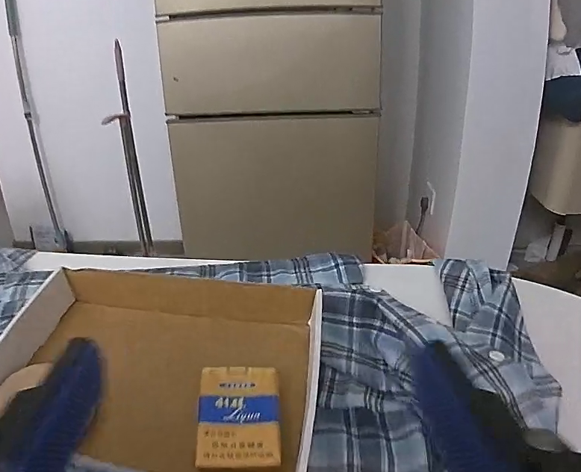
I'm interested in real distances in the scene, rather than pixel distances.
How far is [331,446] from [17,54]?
175.1 cm

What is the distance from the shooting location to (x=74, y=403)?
0.093m

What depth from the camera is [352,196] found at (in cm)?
118.3

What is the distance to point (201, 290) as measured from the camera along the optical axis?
386 millimetres

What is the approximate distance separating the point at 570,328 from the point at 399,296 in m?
0.182

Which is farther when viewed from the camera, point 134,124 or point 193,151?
point 134,124

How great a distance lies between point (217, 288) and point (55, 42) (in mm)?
1513

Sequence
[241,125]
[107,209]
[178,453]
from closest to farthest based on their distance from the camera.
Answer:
[178,453]
[241,125]
[107,209]

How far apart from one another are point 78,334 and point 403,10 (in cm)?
147.9

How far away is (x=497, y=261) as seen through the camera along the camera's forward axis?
1400mm

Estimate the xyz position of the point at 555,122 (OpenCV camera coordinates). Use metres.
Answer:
(0.803, -0.330, 1.183)

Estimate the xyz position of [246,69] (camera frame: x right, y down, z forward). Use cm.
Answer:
(-10.0, -38.9, 101.9)

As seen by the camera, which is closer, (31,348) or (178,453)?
(178,453)

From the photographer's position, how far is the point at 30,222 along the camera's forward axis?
1.798 meters

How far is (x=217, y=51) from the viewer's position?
997 millimetres

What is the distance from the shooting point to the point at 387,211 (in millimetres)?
1796

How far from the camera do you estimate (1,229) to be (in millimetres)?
2017

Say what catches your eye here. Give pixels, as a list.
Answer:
- cardboard box [308, 372]
